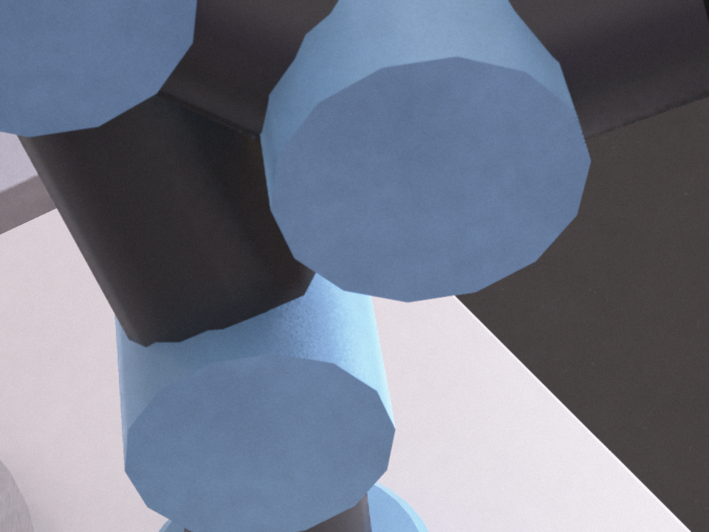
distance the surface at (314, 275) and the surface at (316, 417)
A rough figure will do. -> Around 40 mm, point to point.
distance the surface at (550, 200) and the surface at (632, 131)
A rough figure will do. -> Around 1717 mm, point to point.
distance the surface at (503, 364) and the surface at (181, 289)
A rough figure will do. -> Around 258 mm, point to point.
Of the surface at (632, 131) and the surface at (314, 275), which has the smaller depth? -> The surface at (314, 275) is the nearer one.
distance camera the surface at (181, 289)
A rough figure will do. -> Around 590 mm.
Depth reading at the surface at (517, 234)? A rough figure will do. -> It's 536 mm away.
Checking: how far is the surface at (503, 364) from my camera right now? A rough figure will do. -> It's about 826 mm away.
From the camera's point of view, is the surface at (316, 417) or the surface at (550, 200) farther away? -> The surface at (316, 417) is further away.
